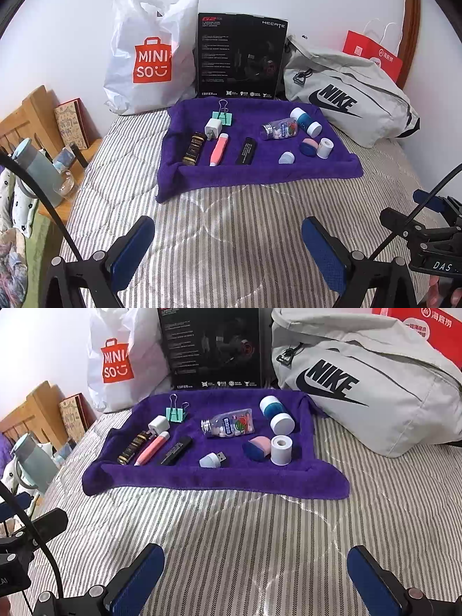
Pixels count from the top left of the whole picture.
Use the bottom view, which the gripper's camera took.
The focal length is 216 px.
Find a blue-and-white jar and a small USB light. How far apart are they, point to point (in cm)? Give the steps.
Blue-and-white jar: pixel (276, 414), depth ≈ 32.3 cm
Small USB light: pixel (212, 460), depth ≈ 27.9 cm
Gap across the image ≈ 11.8 cm
Depth gap = 32.3 - 27.9 = 4.4 cm
Total distance = √(gap across the image² + depth gap²) = √(11.8² + 4.4²) = 12.6 cm
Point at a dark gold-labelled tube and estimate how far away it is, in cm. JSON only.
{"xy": [134, 448], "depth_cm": 32.5}
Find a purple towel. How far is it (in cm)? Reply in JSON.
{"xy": [217, 480], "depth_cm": 25.7}
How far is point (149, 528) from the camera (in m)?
0.248
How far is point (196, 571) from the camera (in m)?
0.213
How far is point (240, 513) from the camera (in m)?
0.258
